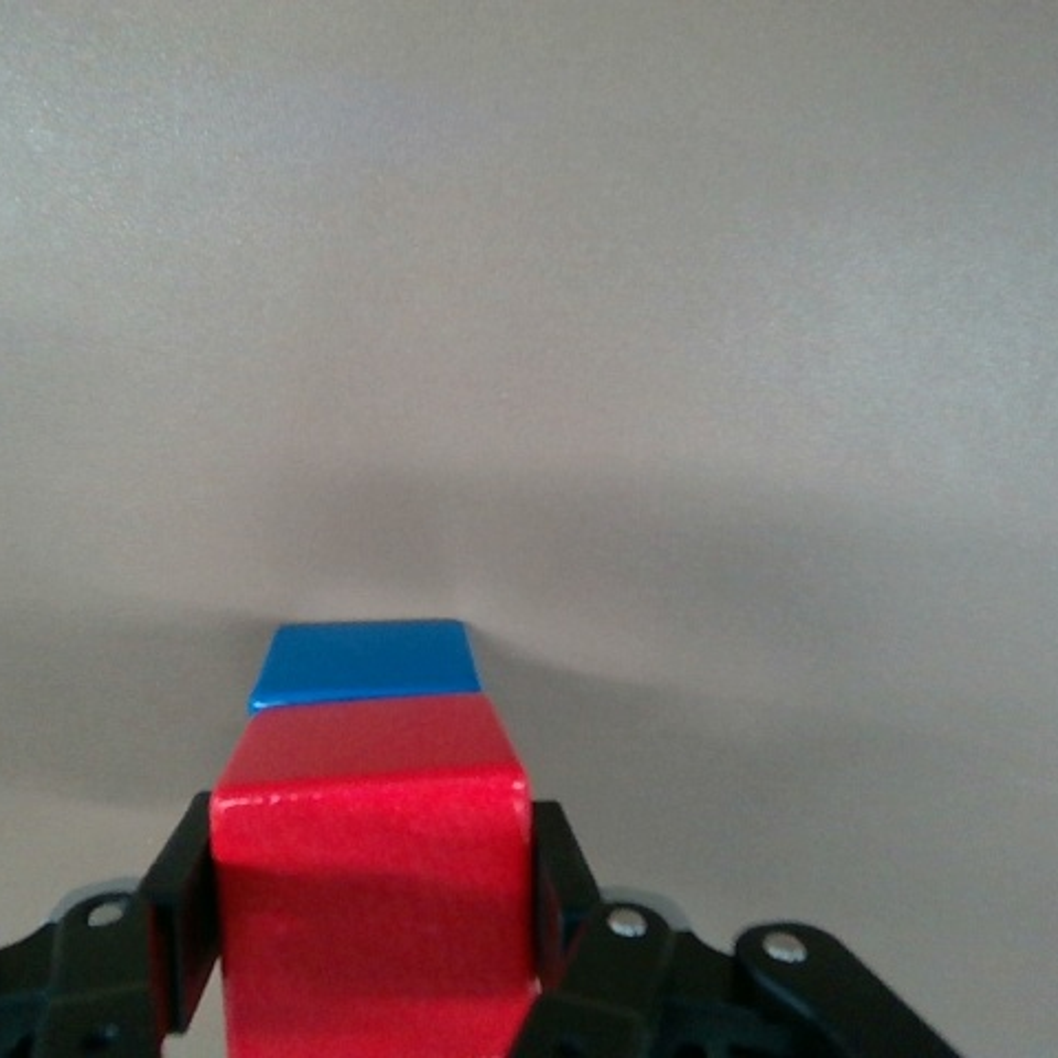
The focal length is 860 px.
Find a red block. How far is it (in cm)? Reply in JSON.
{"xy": [373, 821], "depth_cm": 13.2}
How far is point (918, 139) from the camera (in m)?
0.206
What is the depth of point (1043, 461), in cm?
22.6
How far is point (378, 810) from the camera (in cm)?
13.2
